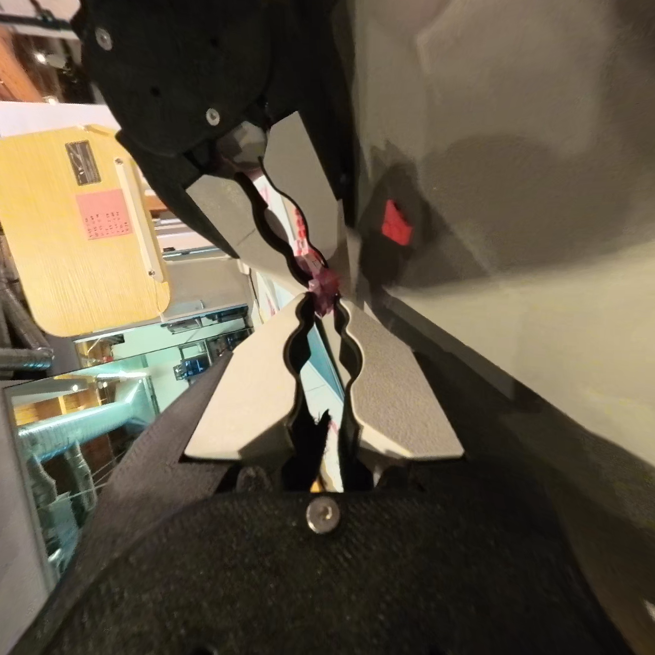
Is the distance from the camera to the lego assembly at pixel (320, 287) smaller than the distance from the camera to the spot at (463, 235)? No.
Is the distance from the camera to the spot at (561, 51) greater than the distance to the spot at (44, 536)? No.
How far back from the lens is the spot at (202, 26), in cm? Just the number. 10
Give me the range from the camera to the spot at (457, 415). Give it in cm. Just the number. 7
